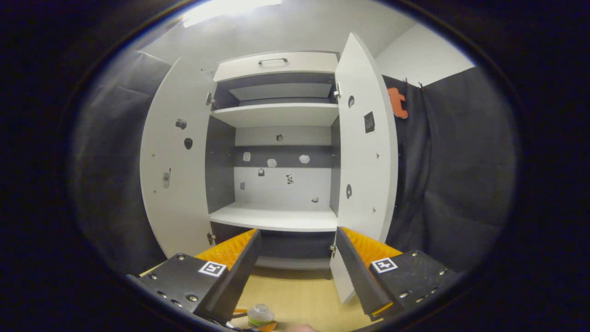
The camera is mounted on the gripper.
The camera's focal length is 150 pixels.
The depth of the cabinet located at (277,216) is 57.3 centimetres.
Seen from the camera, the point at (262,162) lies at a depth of 76.5 centimetres.
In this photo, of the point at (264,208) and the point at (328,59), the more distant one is the point at (264,208).
